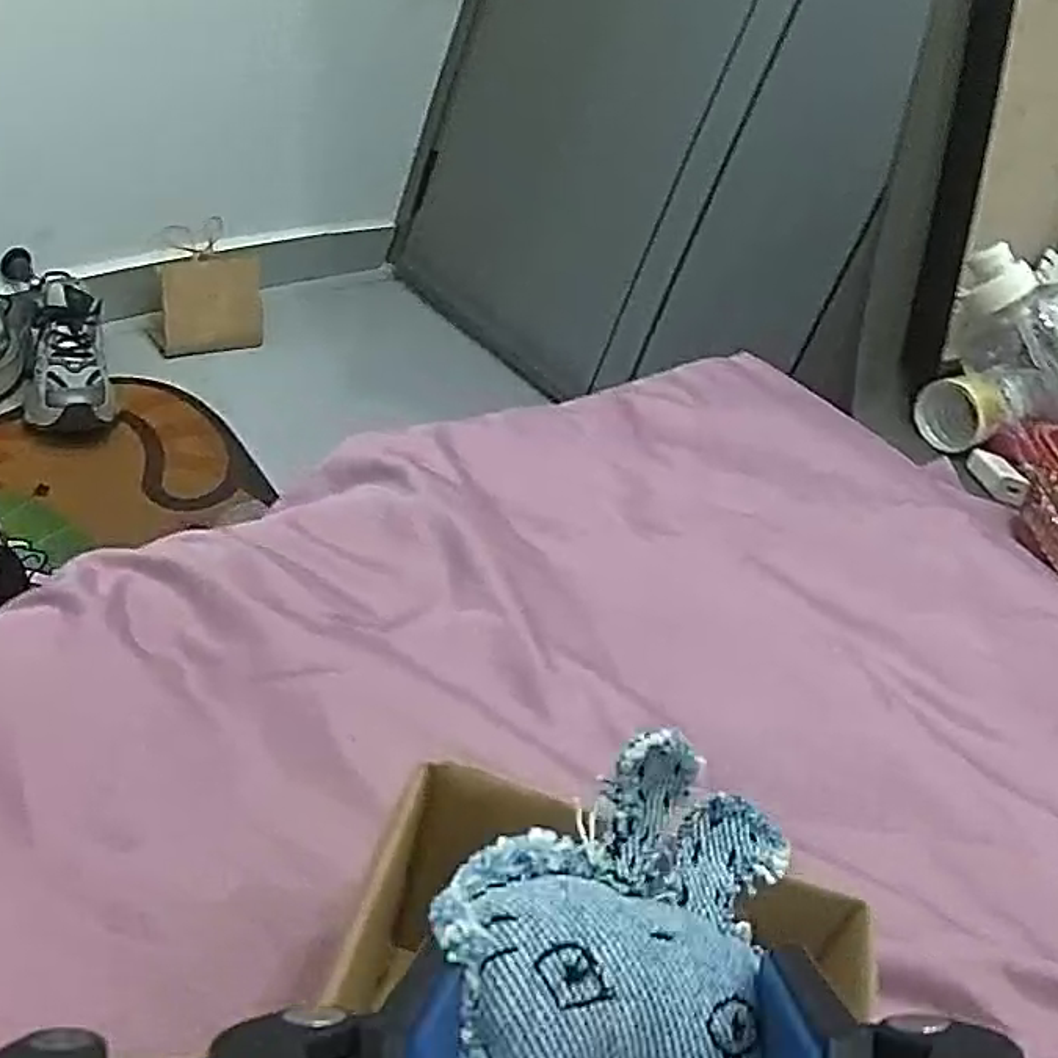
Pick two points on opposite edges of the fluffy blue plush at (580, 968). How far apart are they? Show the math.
Actual size ≈ 3.5 cm
Edge pixels: (463, 970), (756, 967)
Apparent size = √((756 - 463)² + (970 - 967)²) = 293 px
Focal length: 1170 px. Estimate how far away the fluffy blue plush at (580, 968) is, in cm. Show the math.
Distance = focal length · actual size / apparent size = 1170 · 3.5 / 293 = 14.0 cm
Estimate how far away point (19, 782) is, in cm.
38.6
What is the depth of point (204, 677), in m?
0.446
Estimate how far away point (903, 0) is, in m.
1.089
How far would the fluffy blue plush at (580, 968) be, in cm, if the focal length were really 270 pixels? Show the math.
Distance = focal length · actual size / apparent size = 270 · 3.5 / 293 = 3.2 cm
